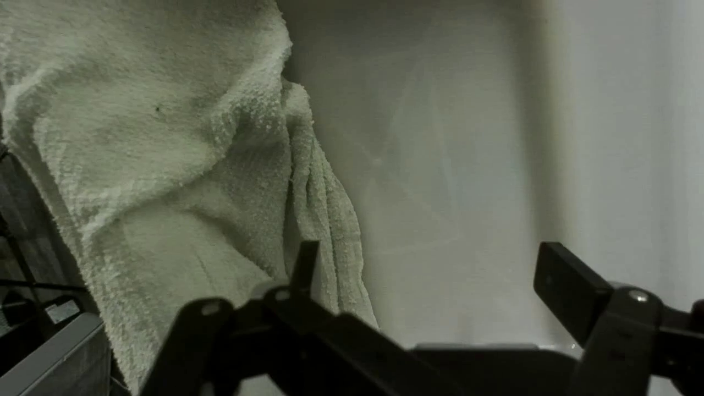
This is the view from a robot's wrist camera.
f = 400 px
**In terms of distance to the camera, which is greater: point (518, 275) or point (215, 150)? Return JSON.**
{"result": "point (518, 275)"}

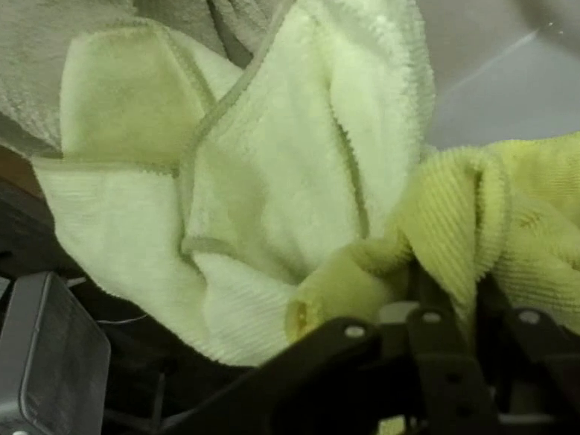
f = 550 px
**In terms of distance to the camera, which is greater: point (364, 258) or point (459, 364)? Return JSON.**
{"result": "point (364, 258)"}

